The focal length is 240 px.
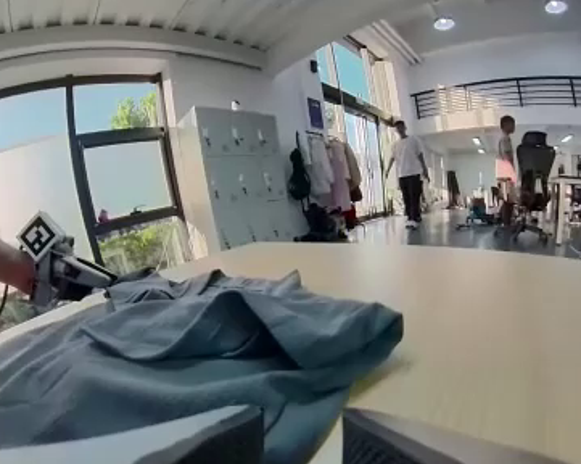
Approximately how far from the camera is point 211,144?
204.2 cm

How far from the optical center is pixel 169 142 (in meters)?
2.436

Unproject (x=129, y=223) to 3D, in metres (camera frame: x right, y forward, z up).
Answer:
(-1.557, 2.158, 0.144)

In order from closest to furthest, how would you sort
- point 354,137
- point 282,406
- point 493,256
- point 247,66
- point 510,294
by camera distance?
point 282,406 < point 510,294 < point 493,256 < point 247,66 < point 354,137

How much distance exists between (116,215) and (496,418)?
8.897 ft

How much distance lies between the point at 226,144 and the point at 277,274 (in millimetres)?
1967

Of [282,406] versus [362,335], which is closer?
[282,406]

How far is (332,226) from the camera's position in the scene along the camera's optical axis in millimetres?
3299

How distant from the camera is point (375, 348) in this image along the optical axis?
156mm

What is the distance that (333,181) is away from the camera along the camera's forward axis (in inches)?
126.44

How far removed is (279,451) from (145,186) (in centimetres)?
272.4

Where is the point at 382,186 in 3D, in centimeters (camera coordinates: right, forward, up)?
(208.5, 544.9, 110.7)

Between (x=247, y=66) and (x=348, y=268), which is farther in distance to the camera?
(x=247, y=66)

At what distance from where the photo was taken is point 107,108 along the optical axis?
2.049m

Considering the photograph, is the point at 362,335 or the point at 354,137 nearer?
the point at 362,335

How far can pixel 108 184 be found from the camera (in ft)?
6.743

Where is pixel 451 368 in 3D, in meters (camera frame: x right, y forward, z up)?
(0.122, 0.140, -0.097)

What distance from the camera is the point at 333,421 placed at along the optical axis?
11.2 cm

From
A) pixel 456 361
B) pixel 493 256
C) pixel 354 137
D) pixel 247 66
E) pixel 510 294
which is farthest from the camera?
pixel 354 137

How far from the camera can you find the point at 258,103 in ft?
9.667

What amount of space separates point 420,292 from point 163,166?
8.985 ft

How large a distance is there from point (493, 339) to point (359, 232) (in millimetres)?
3735

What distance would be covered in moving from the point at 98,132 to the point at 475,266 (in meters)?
2.847
